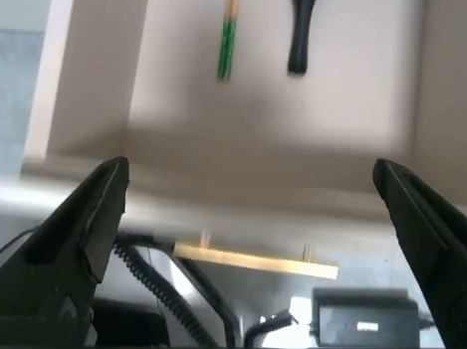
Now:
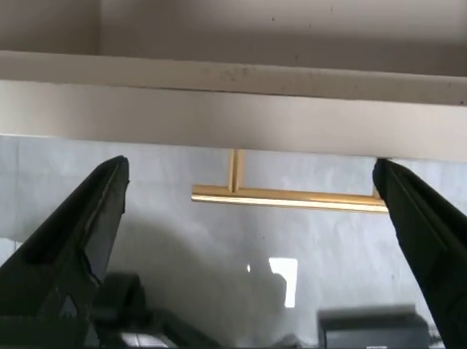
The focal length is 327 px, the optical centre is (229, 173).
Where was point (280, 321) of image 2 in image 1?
[278, 296]
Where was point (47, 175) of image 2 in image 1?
hidden
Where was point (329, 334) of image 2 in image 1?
[322, 309]
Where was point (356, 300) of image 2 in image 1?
[351, 281]
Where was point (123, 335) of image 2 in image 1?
[135, 252]
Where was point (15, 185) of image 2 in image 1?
hidden
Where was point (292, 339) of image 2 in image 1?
[287, 314]
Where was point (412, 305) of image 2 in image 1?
[404, 290]
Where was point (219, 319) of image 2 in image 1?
[220, 289]
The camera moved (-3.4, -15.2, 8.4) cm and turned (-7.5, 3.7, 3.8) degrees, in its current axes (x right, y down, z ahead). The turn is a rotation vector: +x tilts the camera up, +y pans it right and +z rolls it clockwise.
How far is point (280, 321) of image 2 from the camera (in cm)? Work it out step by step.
Match in image 1: (278, 296)
Lens distortion: small
Corrected for the turn = (278, 296) rotated by (7.5, -3.7, -3.8) degrees = (261, 246)
Shift in y = 246 − 321 = -75 px
Pixels from centre = 246 − 173 = 73 px
Depth = (focal length × move down − pixels from centre × move ahead) ÷ shift = (327 × (-15.2) − 73 × 8.4) ÷ (-75) = (-4970.4 − 613.2) ÷ (-75) = -5583.6 ÷ (-75) = 74.4 cm
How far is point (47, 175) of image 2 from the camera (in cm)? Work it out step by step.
Match in image 1: hidden, so can't triangulate
Depth by eye ≈ 68.7 cm
